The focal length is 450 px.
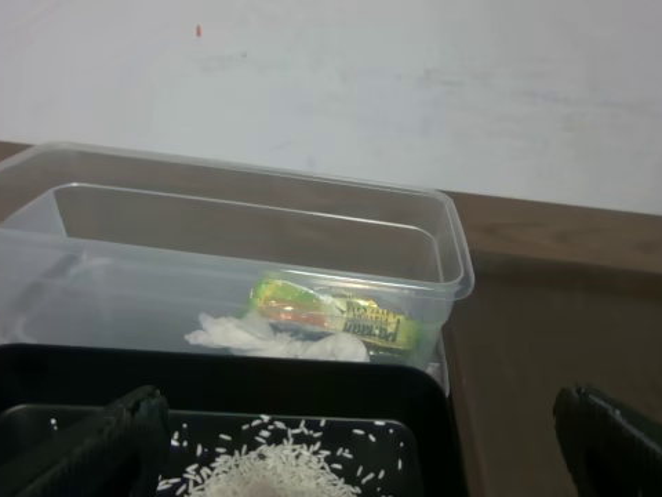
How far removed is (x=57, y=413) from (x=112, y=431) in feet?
0.802

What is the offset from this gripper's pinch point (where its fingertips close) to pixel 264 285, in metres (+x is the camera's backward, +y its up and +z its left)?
(-0.158, 0.014, 0.042)

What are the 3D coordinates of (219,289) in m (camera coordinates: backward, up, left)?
(-0.259, -0.023, 0.062)

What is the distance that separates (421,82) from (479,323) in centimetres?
31.5

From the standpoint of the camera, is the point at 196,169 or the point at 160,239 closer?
the point at 196,169

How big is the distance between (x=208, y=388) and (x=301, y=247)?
15.3 centimetres

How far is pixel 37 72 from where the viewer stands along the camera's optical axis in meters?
0.571

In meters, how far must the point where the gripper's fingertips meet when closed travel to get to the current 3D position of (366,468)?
0.186

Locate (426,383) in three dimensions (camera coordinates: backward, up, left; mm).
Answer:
(-264, -80, -58)

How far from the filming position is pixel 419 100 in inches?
21.68

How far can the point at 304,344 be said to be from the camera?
296mm

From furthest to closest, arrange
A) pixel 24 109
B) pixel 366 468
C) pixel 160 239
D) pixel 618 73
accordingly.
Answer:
pixel 24 109 > pixel 618 73 > pixel 160 239 > pixel 366 468

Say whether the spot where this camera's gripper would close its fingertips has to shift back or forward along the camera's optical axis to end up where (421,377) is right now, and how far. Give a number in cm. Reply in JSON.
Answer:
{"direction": "forward", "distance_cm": 17.0}

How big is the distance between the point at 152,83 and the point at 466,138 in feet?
1.316

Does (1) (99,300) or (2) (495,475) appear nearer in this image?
(2) (495,475)

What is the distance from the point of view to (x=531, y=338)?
1.186ft

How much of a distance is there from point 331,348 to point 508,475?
0.131 metres

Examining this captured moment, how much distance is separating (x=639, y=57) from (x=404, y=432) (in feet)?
1.710

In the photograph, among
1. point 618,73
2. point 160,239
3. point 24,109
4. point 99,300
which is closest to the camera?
point 99,300

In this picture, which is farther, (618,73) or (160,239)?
(618,73)

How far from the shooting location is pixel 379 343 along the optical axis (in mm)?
284

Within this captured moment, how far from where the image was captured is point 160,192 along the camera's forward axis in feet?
1.256

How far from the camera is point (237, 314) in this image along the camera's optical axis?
278 mm

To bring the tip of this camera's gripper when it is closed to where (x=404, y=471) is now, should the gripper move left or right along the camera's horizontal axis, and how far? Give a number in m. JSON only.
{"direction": "right", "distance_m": 0.038}

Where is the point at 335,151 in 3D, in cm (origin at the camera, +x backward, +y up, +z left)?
(-59.3, 12.8, -0.8)

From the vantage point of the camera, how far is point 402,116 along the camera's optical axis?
1.845 feet

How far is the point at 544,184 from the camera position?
0.593 metres
